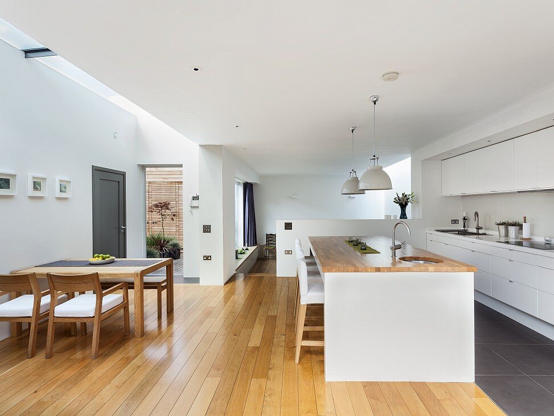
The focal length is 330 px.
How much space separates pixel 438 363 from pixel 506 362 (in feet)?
2.61

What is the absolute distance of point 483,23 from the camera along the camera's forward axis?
1.86 meters

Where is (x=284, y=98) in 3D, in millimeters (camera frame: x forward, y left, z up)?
(3198, -80, 1069)

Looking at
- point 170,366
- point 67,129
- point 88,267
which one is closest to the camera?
point 170,366

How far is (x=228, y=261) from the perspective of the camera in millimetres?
6062

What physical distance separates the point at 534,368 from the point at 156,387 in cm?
304

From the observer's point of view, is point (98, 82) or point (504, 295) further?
point (98, 82)

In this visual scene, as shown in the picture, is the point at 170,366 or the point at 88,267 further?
the point at 88,267

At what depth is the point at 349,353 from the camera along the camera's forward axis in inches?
100

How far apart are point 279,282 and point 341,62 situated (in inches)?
167

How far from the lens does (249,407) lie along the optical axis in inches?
86.4

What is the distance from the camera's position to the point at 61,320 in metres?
3.08

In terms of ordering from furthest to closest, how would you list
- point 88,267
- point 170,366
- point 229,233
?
point 229,233 > point 88,267 > point 170,366

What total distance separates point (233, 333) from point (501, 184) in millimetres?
3894

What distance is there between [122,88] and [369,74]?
2105 mm

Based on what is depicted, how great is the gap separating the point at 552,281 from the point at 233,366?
311 centimetres

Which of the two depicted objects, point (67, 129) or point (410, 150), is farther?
point (410, 150)

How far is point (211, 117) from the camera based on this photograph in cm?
387

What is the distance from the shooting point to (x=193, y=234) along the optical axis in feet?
21.0

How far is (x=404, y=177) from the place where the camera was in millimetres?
8559

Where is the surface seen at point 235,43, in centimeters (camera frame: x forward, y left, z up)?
(213, 27, 106)

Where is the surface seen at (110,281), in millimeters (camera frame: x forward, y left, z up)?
(4200, 2096, -925)

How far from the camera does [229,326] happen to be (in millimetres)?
3719
